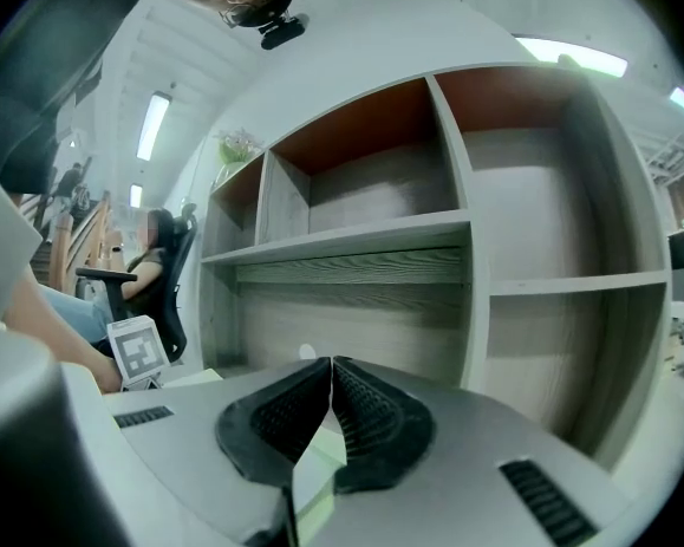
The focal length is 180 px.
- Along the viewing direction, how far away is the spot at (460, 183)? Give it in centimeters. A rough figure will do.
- 15 cm
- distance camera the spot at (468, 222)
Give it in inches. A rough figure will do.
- 5 in
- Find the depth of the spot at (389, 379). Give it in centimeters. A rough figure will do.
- 8 cm
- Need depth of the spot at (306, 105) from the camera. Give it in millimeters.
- 458 mm
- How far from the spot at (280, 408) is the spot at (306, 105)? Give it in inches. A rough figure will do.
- 29 in
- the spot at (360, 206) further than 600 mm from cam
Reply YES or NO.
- NO
